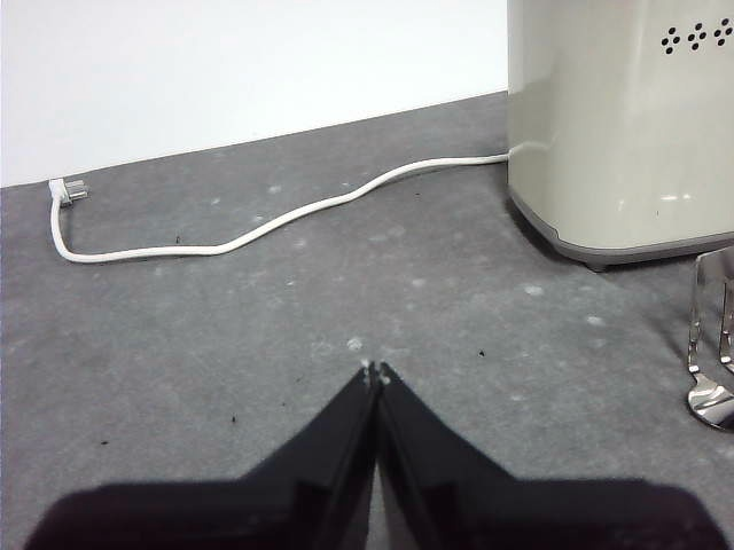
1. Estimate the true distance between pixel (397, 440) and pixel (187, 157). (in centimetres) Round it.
70
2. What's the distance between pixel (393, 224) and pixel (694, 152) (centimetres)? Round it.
23
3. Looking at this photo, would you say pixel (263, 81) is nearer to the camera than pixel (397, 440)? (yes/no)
no
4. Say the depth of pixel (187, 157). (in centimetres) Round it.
71
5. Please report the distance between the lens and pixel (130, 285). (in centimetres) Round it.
44
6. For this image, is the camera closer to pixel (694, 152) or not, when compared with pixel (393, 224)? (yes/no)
yes
